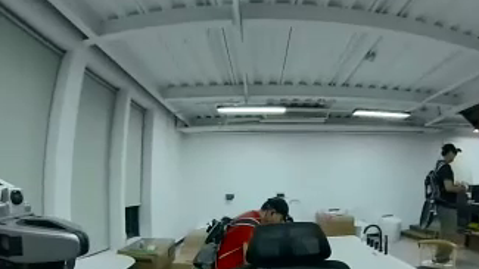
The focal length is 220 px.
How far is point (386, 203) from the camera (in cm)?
486.0
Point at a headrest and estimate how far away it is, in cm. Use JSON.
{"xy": [286, 244], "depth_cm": 94.7}
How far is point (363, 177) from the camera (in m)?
4.912
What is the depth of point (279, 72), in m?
3.247
